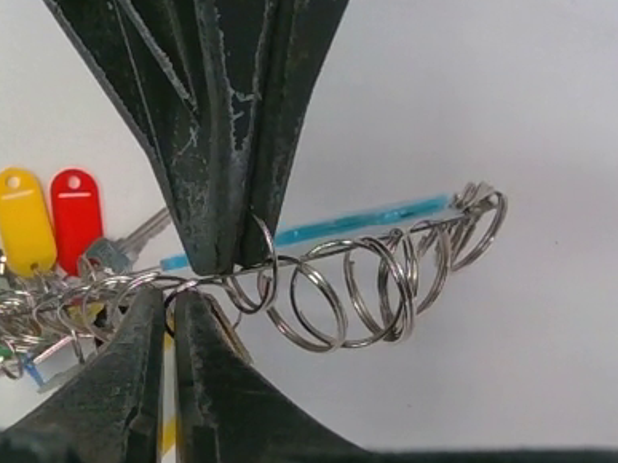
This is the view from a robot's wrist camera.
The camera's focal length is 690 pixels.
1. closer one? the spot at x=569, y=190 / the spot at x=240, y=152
It's the spot at x=240, y=152.
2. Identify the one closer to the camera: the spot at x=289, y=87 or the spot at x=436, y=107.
The nearer one is the spot at x=289, y=87.
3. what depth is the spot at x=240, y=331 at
The depth is 33.0 cm.
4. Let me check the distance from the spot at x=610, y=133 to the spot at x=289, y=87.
~39.8 cm
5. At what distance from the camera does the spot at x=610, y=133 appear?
That's 47.1 cm.
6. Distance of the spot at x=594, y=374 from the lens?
Somewhere near 43.0 cm.
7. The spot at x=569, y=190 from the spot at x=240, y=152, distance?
About 36.1 cm.
